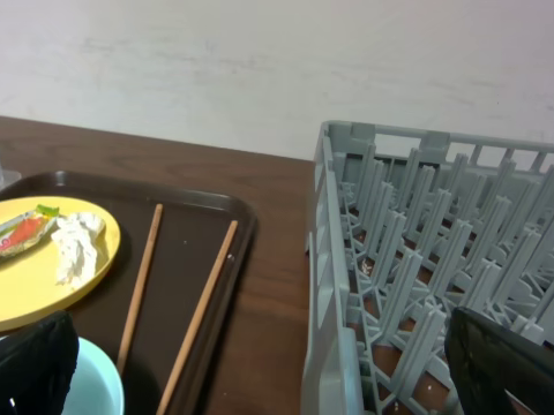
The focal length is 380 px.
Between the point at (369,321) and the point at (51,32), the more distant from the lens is the point at (51,32).
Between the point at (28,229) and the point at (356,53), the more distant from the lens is the point at (356,53).
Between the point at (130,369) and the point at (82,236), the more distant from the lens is the point at (82,236).
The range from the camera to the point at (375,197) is 41.2cm.
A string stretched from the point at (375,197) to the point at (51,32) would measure 56.0cm.
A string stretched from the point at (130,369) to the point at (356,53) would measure 47.3cm.
